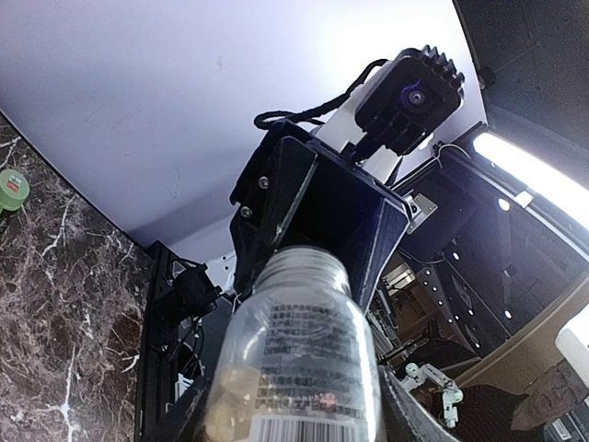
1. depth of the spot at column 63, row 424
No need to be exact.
26 cm
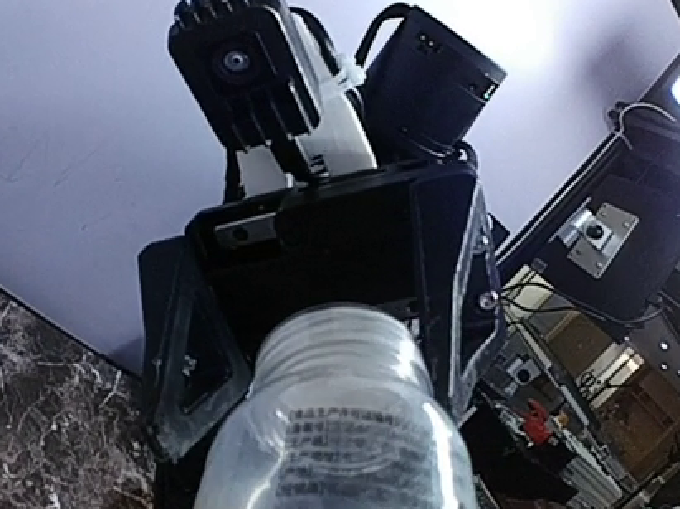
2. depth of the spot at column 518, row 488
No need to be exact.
341 cm
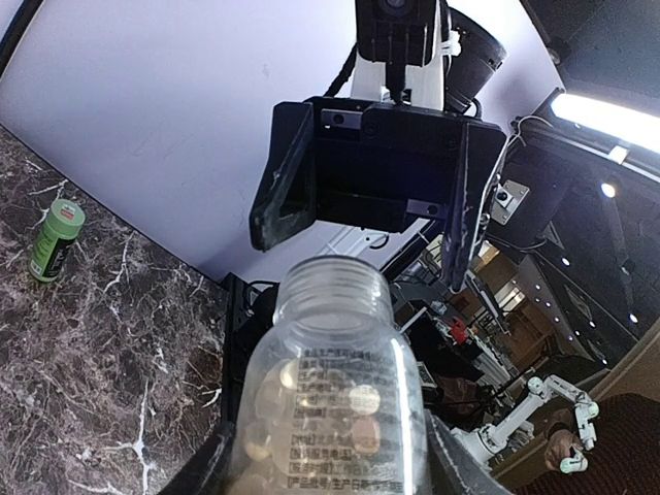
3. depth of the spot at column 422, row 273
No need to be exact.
89 cm
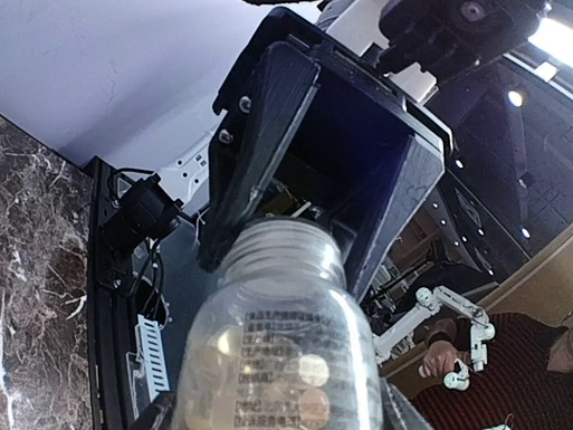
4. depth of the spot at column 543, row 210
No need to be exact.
411 cm
